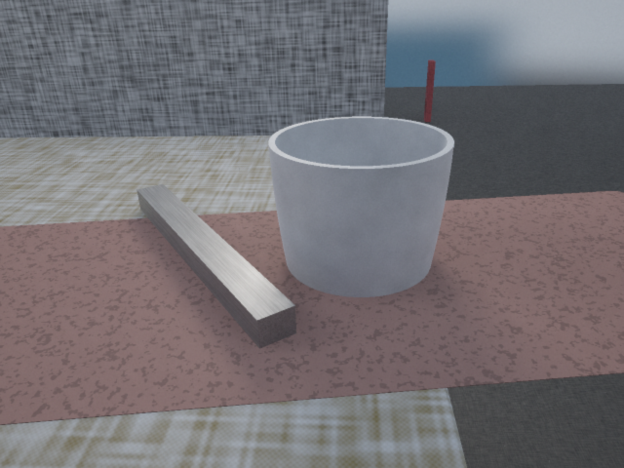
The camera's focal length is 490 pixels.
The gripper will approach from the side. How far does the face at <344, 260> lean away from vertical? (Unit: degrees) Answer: Approximately 6 degrees
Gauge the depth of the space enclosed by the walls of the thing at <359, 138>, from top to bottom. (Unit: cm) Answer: Approximately 8.8 cm
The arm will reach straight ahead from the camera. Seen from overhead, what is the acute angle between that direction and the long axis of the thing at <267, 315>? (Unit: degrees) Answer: Approximately 32 degrees
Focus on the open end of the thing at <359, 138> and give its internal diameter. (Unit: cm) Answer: Approximately 11.3 cm
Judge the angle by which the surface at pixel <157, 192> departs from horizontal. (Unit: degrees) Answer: Approximately 0 degrees
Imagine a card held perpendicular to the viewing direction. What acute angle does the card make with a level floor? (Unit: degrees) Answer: Approximately 63 degrees
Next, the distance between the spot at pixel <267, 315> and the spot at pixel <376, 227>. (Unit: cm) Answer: Approximately 8.2 cm
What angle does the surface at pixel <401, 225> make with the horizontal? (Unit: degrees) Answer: Approximately 86 degrees
